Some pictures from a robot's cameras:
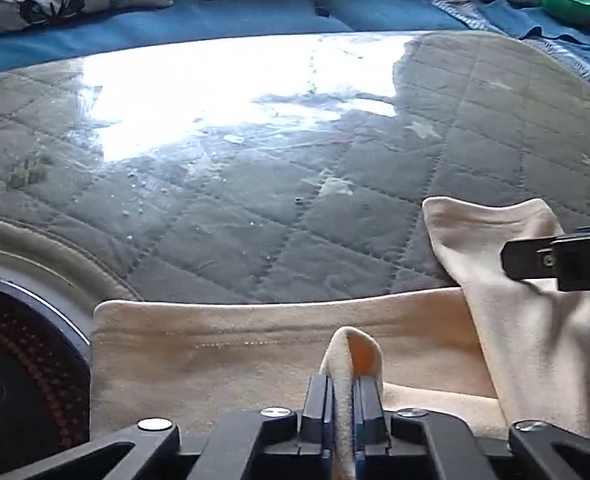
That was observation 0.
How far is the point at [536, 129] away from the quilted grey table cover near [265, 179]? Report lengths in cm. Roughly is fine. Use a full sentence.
Measured in 3D, the distance from the point at [536, 129] to the quilted grey table cover near [265, 179] is 22 cm.

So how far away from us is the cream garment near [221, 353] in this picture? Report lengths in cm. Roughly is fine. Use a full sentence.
The depth of the cream garment near [221, 353] is 21 cm.

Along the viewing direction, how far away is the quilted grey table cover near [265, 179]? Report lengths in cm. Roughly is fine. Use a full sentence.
The camera sees the quilted grey table cover near [265, 179] at a depth of 30 cm.

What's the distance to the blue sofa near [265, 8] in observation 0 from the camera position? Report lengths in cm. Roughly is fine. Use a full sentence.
The camera is separated from the blue sofa near [265, 8] in observation 0 by 149 cm.

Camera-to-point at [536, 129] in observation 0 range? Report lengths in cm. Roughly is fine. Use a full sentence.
From the look of it, the point at [536, 129] in observation 0 is 39 cm from the camera.

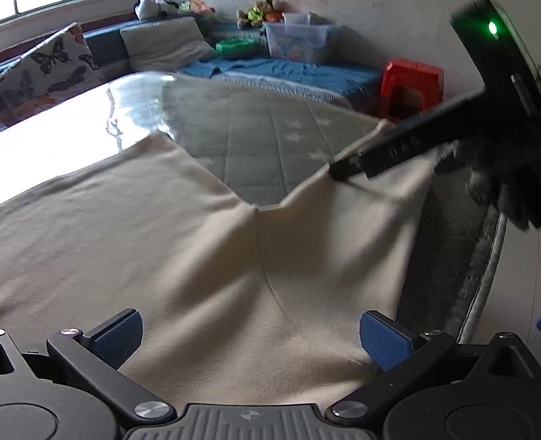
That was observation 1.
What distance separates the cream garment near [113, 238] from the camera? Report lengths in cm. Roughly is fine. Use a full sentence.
The camera is separated from the cream garment near [113, 238] by 22 cm.

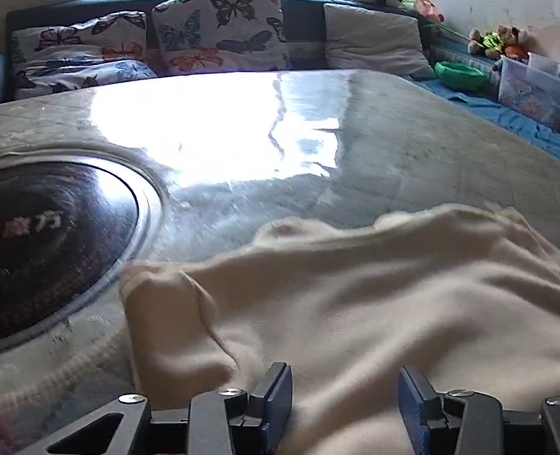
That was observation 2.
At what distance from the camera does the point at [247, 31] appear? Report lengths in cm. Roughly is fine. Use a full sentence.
The camera depth at the point at [247, 31] is 188 cm.

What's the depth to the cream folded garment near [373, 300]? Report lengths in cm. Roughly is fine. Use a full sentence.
The range from the camera to the cream folded garment near [373, 300] is 21 cm.

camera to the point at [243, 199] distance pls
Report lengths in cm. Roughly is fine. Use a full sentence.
The z-distance from the camera to the point at [243, 199] is 31 cm.

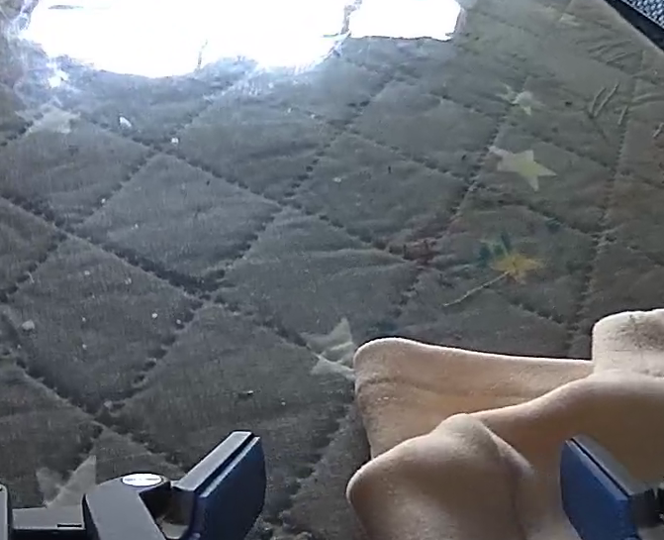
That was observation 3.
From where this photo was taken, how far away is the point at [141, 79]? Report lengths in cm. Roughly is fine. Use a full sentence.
From the look of it, the point at [141, 79] is 30 cm from the camera.

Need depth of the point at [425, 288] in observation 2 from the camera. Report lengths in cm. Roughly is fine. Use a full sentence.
The camera is separated from the point at [425, 288] in observation 2 by 22 cm.

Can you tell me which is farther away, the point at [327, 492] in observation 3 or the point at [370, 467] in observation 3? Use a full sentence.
Of the point at [327, 492] in observation 3 and the point at [370, 467] in observation 3, the camera is farther from the point at [327, 492] in observation 3.

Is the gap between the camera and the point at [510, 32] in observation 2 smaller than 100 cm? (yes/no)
No.

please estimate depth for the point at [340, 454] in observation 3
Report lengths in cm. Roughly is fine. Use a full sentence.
The point at [340, 454] in observation 3 has a depth from the camera of 19 cm.

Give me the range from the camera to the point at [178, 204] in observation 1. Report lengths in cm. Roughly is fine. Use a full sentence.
Seen from the camera, the point at [178, 204] in observation 1 lies at a depth of 24 cm.

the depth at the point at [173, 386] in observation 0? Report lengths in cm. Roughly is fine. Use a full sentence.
The point at [173, 386] in observation 0 is at a depth of 19 cm.

